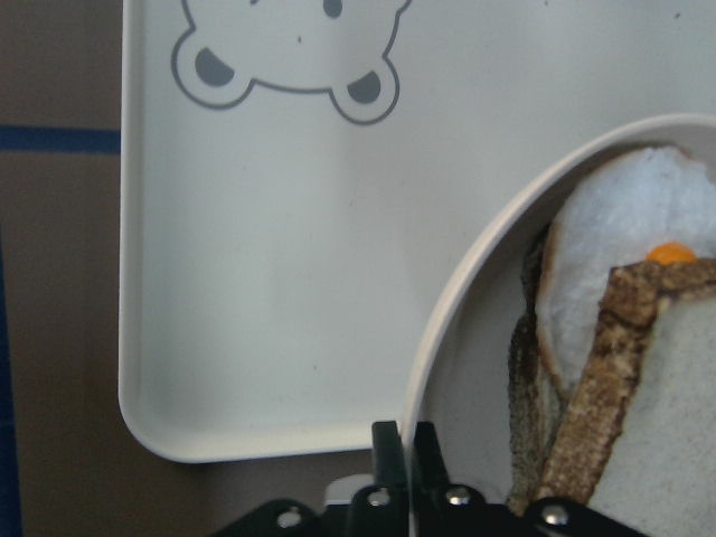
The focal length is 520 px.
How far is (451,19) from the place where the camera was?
0.839 feet

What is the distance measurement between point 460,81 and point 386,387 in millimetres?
160

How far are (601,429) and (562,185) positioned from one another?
0.276ft

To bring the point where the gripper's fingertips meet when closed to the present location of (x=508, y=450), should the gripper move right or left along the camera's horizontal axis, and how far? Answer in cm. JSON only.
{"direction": "right", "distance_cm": 4.4}

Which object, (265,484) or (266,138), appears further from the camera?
(265,484)

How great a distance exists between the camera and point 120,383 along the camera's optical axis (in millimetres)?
223

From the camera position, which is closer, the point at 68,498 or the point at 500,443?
the point at 500,443

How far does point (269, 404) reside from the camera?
0.253 metres

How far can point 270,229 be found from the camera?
0.242 m

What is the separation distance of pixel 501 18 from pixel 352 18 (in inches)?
3.08

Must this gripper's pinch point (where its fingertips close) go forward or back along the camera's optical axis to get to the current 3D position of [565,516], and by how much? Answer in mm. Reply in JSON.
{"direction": "back", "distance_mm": 57}

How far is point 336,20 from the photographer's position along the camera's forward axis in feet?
0.790

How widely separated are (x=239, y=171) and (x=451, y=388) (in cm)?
13.3

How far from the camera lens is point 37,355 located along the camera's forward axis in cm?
22.3

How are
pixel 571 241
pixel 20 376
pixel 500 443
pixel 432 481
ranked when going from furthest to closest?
pixel 20 376 > pixel 500 443 > pixel 571 241 > pixel 432 481

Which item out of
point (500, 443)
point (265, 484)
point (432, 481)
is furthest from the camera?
point (265, 484)

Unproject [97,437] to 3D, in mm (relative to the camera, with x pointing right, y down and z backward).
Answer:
(-119, 75, -234)

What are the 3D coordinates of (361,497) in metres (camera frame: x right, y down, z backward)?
(0.000, 0.050, -0.114)

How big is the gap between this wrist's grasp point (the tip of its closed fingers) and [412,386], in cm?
2.5

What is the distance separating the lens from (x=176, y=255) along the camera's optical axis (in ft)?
0.761

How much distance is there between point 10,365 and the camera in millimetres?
220

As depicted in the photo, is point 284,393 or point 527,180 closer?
point 284,393

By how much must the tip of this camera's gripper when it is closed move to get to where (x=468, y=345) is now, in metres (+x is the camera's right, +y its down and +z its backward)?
(0.027, -0.030, -0.031)

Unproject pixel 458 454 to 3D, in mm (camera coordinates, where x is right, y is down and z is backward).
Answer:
(36, 69, -193)

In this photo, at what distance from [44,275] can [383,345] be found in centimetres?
15.7

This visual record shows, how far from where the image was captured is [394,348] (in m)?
0.268
